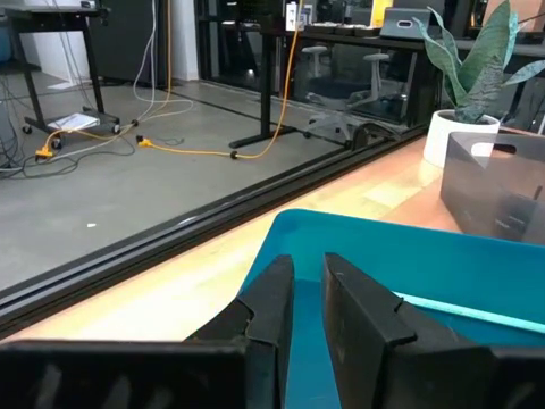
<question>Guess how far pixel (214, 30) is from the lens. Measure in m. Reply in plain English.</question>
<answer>Pixel (214, 30) lies at roughly 4.8 meters from the camera.</answer>
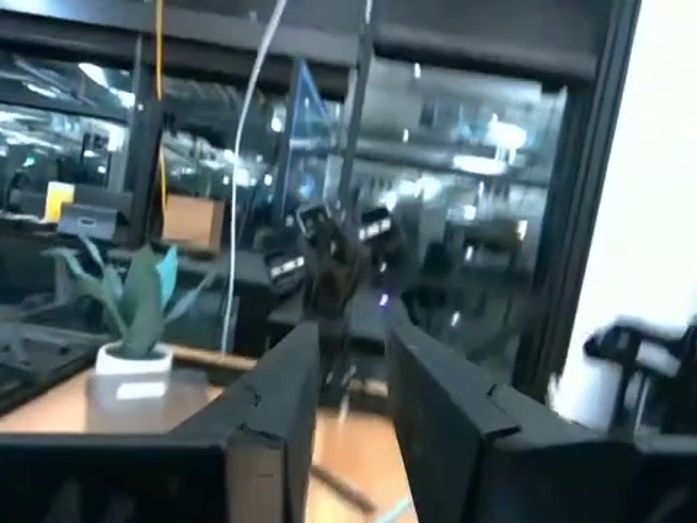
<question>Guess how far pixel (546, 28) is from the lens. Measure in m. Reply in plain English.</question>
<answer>Pixel (546, 28) lies at roughly 1.2 meters from the camera.</answer>
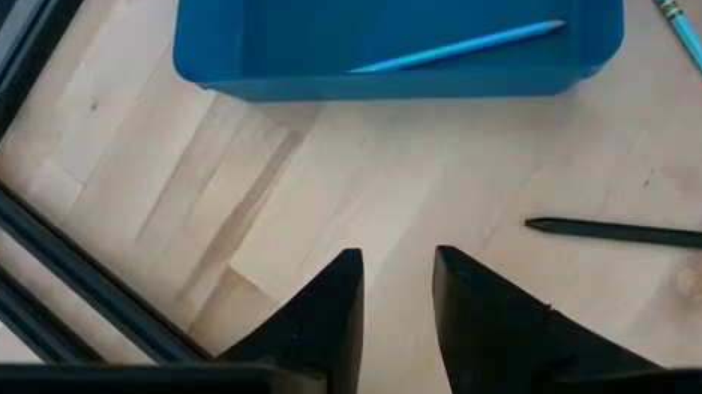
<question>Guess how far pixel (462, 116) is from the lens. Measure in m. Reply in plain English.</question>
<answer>Pixel (462, 116) lies at roughly 0.3 meters from the camera.</answer>
